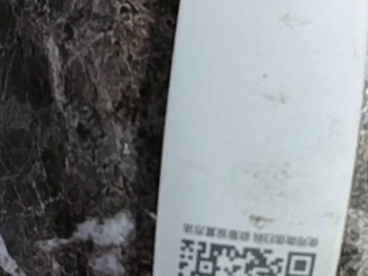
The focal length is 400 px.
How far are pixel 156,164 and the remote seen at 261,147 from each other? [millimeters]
31 millimeters
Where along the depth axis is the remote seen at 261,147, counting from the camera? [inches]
2.7 inches
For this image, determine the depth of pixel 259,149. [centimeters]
6.9 centimeters
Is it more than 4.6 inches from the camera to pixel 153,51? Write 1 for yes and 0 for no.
0
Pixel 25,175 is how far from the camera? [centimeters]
9.8 centimeters
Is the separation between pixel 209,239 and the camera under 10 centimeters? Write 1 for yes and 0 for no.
1
